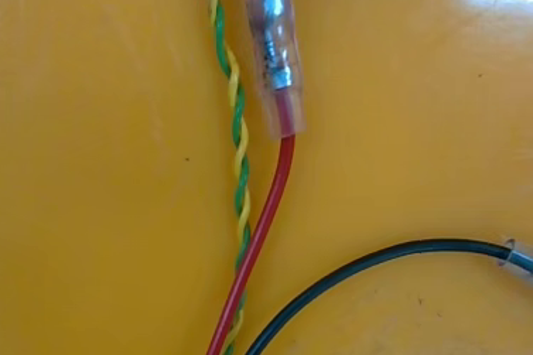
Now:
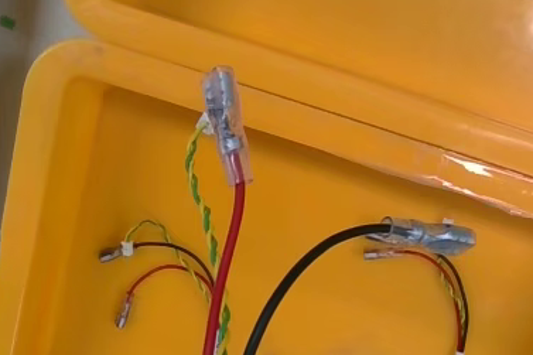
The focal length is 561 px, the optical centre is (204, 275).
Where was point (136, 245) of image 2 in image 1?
out of view
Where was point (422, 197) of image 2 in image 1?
out of view
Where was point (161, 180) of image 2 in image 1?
out of view
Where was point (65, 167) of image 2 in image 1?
out of view
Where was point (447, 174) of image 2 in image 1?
out of view
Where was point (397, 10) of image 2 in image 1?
out of view
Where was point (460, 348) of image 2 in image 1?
out of view
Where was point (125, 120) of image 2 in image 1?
out of view
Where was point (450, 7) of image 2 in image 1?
out of view
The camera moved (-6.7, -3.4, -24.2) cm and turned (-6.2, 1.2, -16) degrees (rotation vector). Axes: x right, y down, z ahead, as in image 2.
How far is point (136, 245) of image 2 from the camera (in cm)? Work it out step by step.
Match in image 1: out of view, so can't triangulate
Depth by eye ≈ 31.5 cm
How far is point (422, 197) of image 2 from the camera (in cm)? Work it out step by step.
Match in image 1: out of view, so can't triangulate
Depth by eye ≈ 30.1 cm
